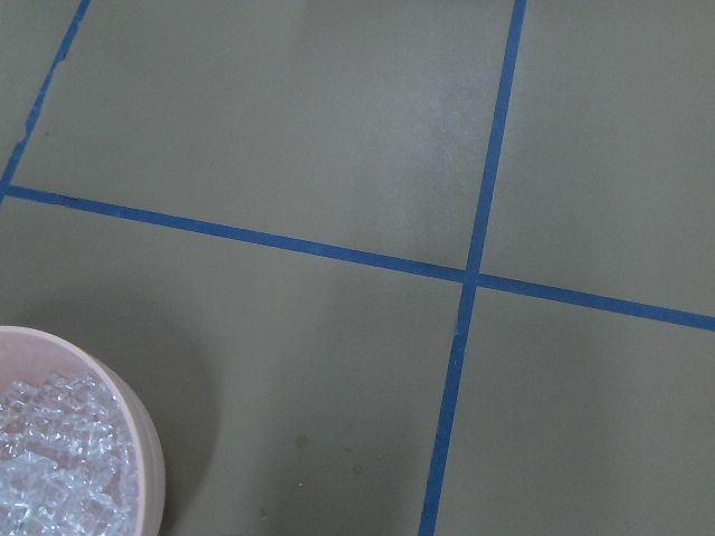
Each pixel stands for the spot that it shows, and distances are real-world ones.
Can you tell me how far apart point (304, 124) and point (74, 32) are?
0.818 ft

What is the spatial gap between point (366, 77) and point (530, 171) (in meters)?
0.159

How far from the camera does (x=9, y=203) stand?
1.440 ft

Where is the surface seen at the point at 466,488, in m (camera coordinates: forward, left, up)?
(0.347, -0.072, -0.149)

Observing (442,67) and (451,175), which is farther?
(442,67)

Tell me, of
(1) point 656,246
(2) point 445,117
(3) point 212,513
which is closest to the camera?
(3) point 212,513

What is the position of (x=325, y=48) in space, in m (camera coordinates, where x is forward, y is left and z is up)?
(0.456, 0.029, 0.192)

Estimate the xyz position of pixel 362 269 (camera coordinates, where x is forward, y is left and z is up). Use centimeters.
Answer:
(39.6, -0.3, -0.3)

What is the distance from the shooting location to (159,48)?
47.1 cm

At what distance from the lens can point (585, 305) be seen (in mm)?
374

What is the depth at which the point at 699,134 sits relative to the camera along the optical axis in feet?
1.327

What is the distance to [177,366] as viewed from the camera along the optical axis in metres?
0.387

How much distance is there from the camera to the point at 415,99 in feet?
1.424

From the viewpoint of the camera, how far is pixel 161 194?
42.9cm

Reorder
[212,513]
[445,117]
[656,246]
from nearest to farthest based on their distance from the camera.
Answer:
1. [212,513]
2. [656,246]
3. [445,117]

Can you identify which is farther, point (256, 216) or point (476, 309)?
point (256, 216)

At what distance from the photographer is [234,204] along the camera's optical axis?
1.380ft

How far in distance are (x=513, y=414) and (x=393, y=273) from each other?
13.1cm

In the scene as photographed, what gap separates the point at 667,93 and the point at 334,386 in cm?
35.4

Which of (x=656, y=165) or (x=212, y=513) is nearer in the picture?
(x=212, y=513)

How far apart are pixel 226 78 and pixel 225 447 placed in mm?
308

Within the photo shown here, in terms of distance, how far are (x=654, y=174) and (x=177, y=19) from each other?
43.5cm

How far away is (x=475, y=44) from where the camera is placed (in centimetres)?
44.5
